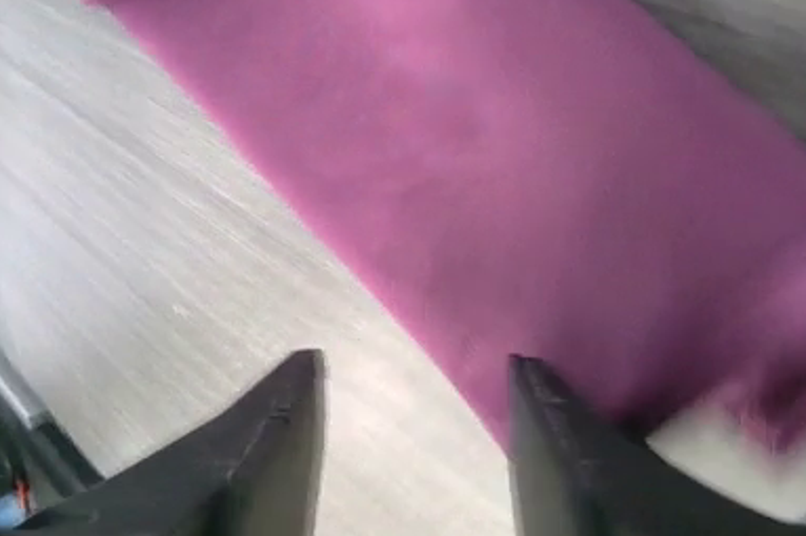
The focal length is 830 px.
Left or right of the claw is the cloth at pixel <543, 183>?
Right
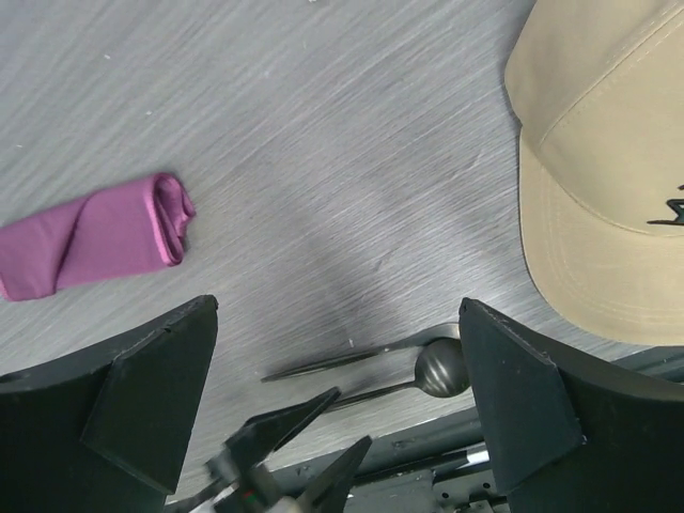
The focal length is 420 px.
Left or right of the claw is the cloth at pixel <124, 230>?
Left
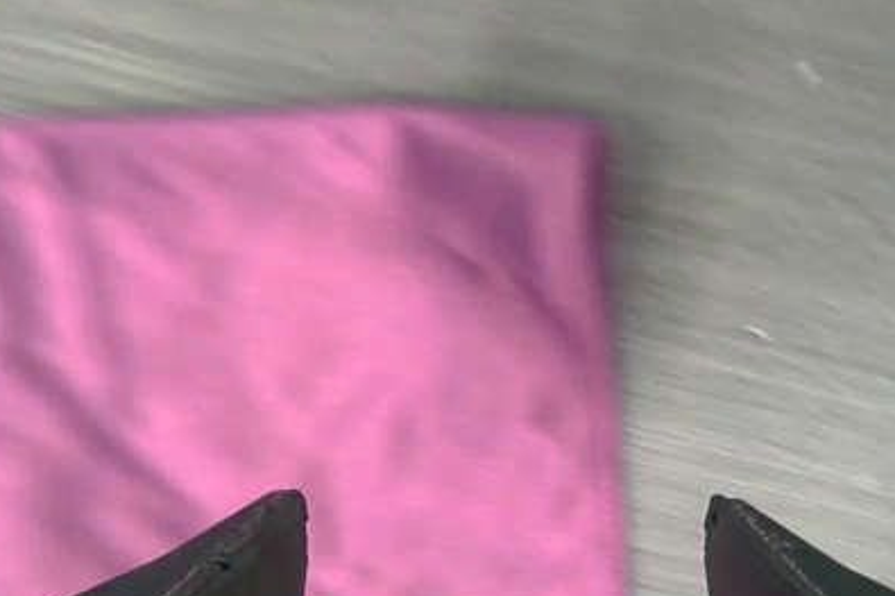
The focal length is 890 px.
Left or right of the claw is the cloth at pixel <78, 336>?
Left
